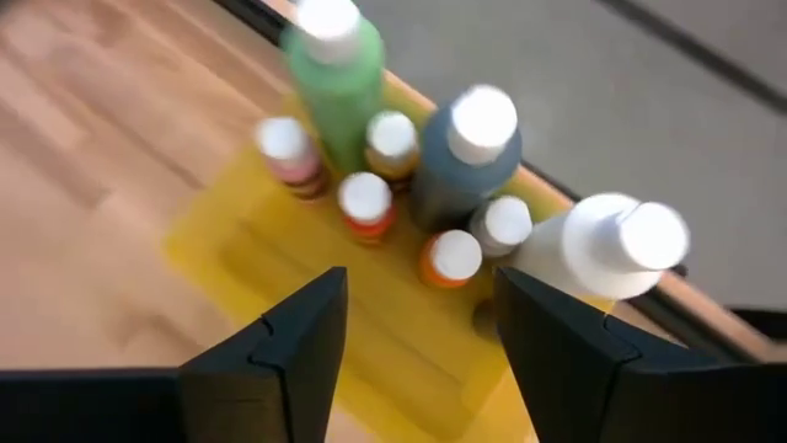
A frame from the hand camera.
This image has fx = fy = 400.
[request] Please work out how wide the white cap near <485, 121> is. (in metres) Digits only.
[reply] 0.027
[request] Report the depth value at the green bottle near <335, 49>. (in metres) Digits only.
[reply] 0.184
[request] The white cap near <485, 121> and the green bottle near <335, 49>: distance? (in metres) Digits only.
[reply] 0.077
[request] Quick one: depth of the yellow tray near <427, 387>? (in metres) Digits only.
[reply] 0.298
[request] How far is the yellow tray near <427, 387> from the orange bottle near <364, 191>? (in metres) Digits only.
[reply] 0.165
